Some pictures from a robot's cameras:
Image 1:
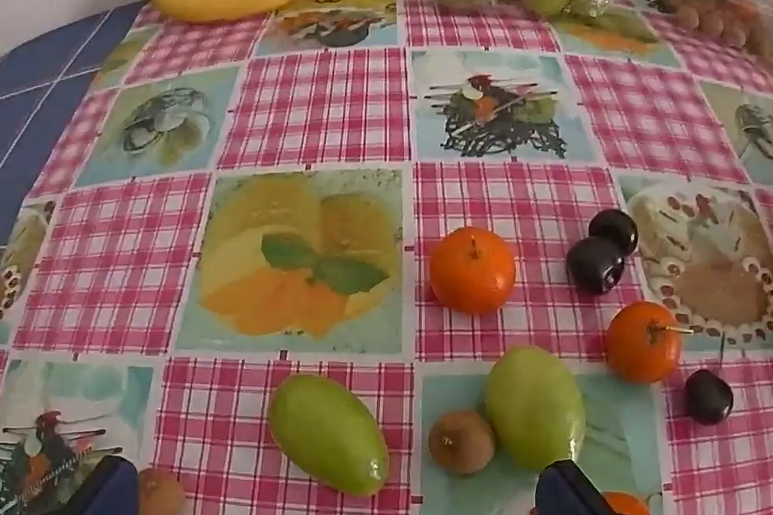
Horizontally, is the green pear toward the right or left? right
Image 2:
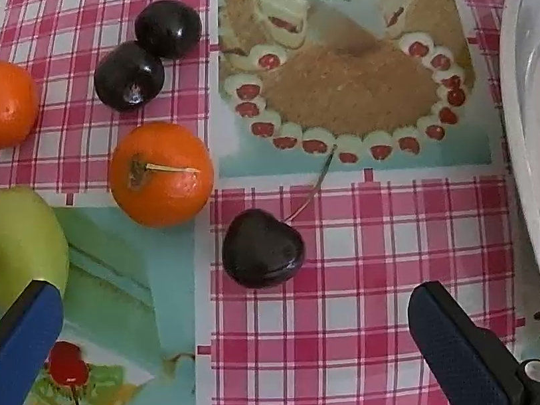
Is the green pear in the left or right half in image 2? left
